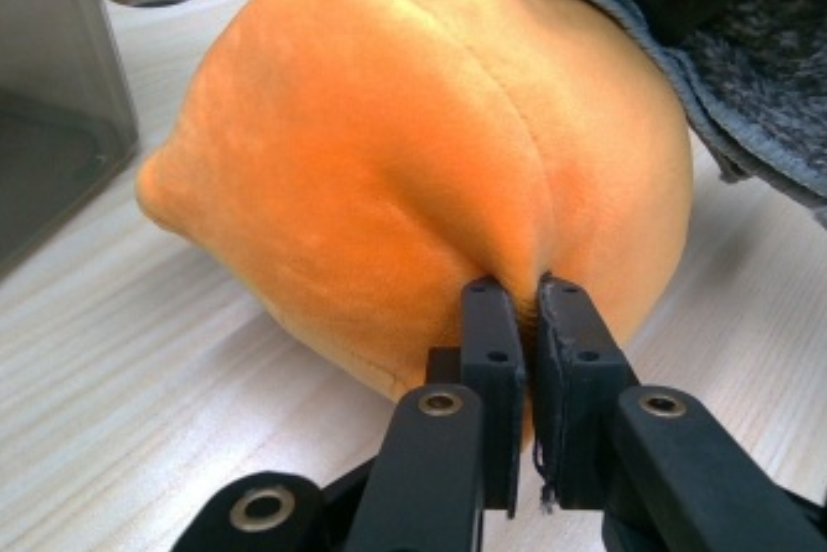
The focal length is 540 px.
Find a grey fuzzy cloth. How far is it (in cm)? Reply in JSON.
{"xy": [813, 77], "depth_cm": 13.9}
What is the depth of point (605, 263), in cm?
11.7
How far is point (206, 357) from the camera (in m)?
0.164
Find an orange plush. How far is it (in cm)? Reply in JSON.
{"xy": [427, 142], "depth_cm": 9.2}
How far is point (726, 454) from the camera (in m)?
0.060
